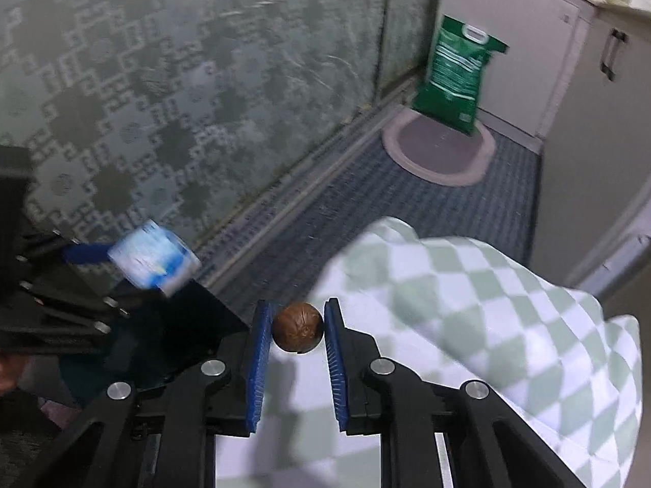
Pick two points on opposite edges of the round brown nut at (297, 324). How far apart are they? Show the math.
Real span: about 2.1 cm
Endpoints: (297, 301), (297, 354)
Apparent span = 354 - 301 = 53 px
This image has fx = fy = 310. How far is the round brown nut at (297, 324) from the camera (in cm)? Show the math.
Depth = focal length * real span / apparent span = 310 * 2.1 / 53 = 12.3 cm
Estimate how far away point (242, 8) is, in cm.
36.6
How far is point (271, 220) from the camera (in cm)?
71.6
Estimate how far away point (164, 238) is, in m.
0.26
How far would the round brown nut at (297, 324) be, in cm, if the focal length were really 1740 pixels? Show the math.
Depth = focal length * real span / apparent span = 1740 * 2.1 / 53 = 68.9 cm
